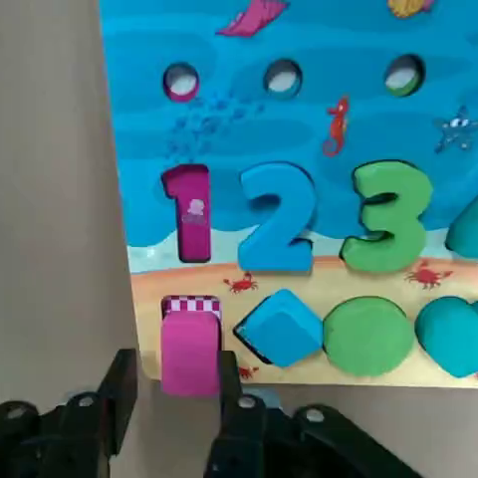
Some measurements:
The toy board at pixel (316, 149) left of the jaws? True or false?
Answer:
False
Which side should the gripper move toward to decrease its distance from the printed pink fish at pixel (247, 22)?
Answer:
Right
Is the pink block at pixel (189, 333) positioned on the right or on the left of the toy board at pixel (316, 149), as seen in the image?
Answer:
Left
